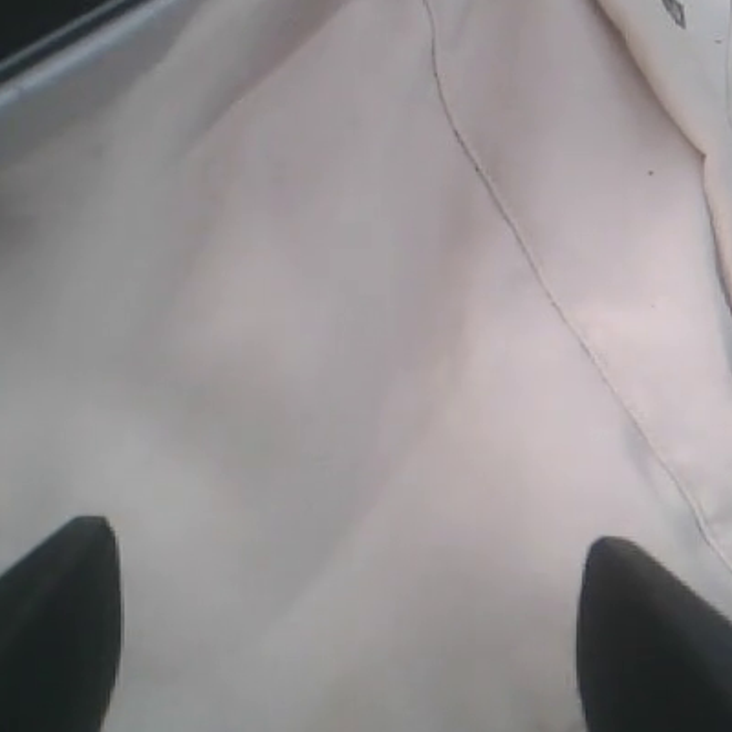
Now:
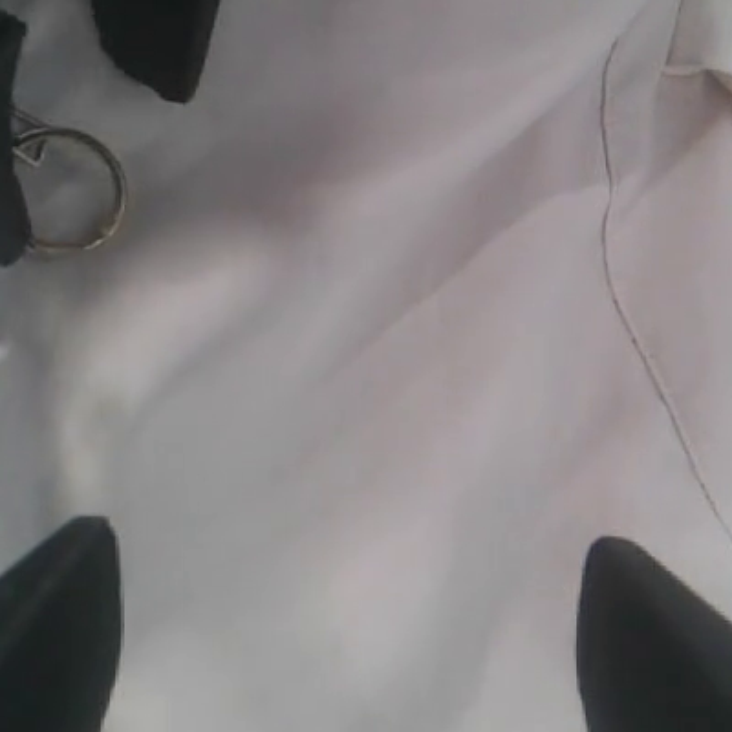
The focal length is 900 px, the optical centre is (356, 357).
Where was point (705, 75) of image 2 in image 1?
out of view
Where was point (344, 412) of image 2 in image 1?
[193, 284]
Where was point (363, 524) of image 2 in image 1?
[226, 387]
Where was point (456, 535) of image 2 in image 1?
[320, 381]
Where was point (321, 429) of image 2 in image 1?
[171, 304]
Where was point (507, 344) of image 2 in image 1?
[350, 191]
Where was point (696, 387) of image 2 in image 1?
[538, 201]
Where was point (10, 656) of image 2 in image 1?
on the gripper
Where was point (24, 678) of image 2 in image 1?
on the gripper
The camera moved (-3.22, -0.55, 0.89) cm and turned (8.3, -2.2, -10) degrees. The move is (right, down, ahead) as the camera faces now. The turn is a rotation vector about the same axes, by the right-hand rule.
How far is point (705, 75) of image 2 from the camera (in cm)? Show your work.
Same point in image 1: out of view, so can't triangulate
Depth ≈ 33.5 cm
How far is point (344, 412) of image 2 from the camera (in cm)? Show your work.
Same point in image 1: (193, 284)
Lens distortion: small
With the camera's turn undone = (193, 284) rotated by (-8.3, 2.2, 10) degrees = (233, 390)
Disparity in x = 233 - 344 = -111 px
Pixels from centre = 233 - 356 = -123 px
Depth = (focal length * move right - pixels from centre * move ahead) / disparity = (900 * (-3.22) - (-123) * 0.89) / (-111) = (-2898 - (-109.47)) / (-111) = -2788.53 / (-111) = 25.1 cm
